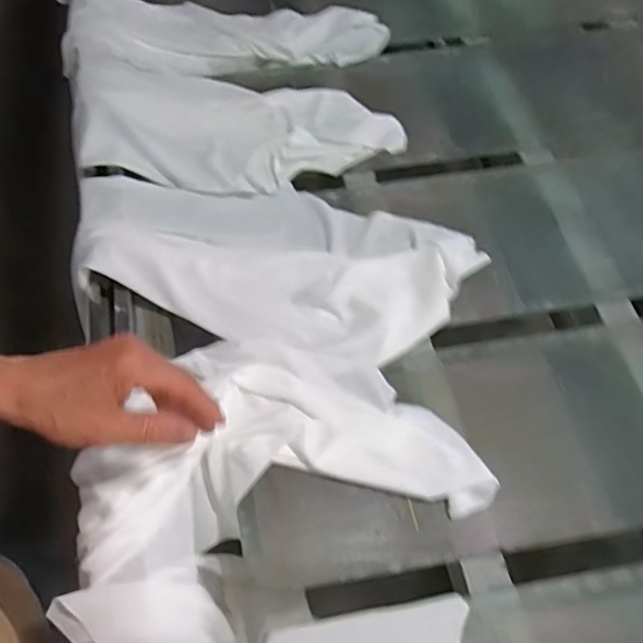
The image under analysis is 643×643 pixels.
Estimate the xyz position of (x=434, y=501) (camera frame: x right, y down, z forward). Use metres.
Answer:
(0.098, 0.160, 0.510)

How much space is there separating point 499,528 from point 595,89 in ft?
2.02

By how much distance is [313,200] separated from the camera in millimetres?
684

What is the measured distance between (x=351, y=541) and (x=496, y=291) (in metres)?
0.32

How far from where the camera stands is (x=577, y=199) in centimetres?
73.1

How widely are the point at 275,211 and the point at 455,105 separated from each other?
0.30 meters

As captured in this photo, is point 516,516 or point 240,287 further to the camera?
point 240,287

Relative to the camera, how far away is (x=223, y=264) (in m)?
0.62

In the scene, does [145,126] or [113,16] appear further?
[113,16]

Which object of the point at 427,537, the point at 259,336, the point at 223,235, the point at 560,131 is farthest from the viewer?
the point at 560,131

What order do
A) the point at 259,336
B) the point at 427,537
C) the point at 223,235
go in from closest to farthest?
the point at 427,537 → the point at 259,336 → the point at 223,235

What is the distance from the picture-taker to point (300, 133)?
0.71 m

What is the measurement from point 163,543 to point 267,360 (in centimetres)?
19.5

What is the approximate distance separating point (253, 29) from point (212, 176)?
271 mm

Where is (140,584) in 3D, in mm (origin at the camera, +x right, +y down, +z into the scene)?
(-144, 209, 429)

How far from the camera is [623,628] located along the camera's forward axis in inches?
18.97

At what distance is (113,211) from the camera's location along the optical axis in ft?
2.02

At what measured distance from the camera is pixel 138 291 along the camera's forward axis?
22.57 inches

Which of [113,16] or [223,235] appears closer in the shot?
[223,235]

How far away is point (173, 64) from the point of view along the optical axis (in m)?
0.79

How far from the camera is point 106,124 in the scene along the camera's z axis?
66.8 cm

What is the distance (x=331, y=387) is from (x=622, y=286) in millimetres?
353

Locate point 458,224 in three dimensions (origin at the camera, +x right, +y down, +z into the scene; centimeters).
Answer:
(15.4, -10.9, 68.8)
